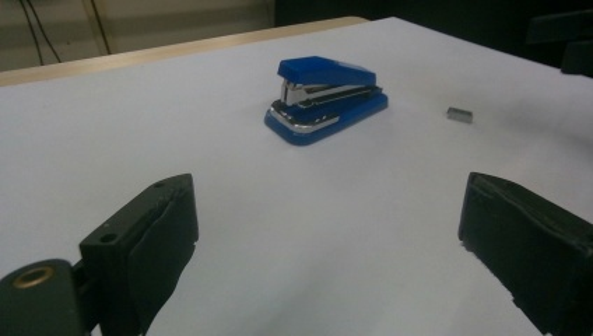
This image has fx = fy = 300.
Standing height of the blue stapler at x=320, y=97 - 5.9 centimetres.
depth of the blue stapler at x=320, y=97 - 27.5 centimetres.
